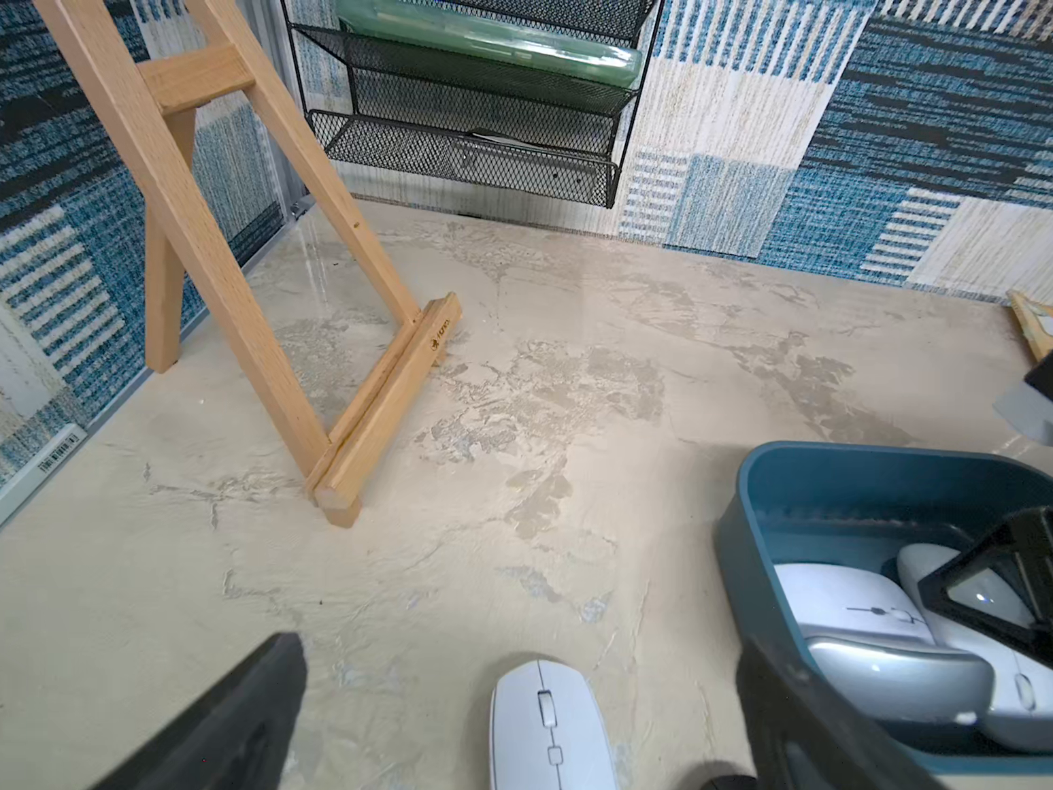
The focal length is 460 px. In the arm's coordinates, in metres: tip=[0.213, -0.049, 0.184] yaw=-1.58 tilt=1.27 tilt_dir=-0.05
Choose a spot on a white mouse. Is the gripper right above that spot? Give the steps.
White mouse: pixel (550, 750)
Where the gripper would land: (480, 788)
Error right in the image ≈ 0.029 m
Error up in the image ≈ 0.010 m
Image right, in the arm's axes = (cos(yaw), sin(yaw)) = (cos(-1.58), sin(-1.58)) = (-0.009, -1.000)
Image up, in the arm's axes = (-sin(yaw), cos(yaw)) = (1.000, -0.009)
Move = error right × image right + error up × image up = 0.029 × (-0.009, -1.000) + 0.010 × (1.000, -0.009) = (0.010, -0.029) m
Target = tip + move = (0.213, -0.049) + (0.010, -0.029) = (0.223, -0.078) m
Distance to move = √(0.010² + (-0.029)²) = 0.031 m
Lined up (within 0.02 m)? 0.031 ≥ 0.02, so no
